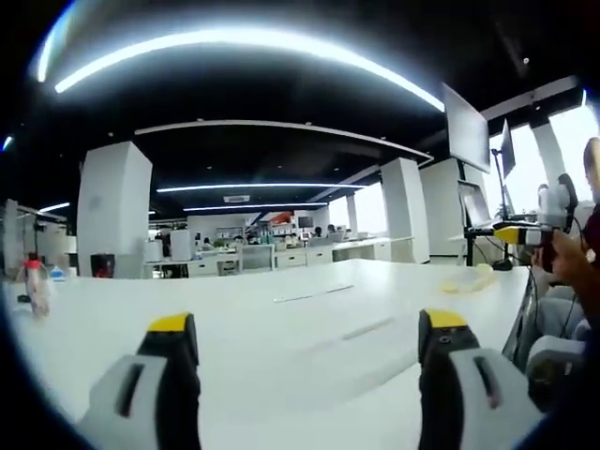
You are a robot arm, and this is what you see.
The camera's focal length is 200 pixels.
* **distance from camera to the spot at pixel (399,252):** 14 ft
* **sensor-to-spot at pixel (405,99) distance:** 8 ft
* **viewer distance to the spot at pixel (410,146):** 13 ft
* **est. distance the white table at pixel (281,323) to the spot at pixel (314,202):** 19 ft
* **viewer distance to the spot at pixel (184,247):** 7 ft
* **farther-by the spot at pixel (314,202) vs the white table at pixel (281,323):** 19 ft
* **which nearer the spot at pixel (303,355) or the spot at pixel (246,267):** The spot at pixel (303,355)
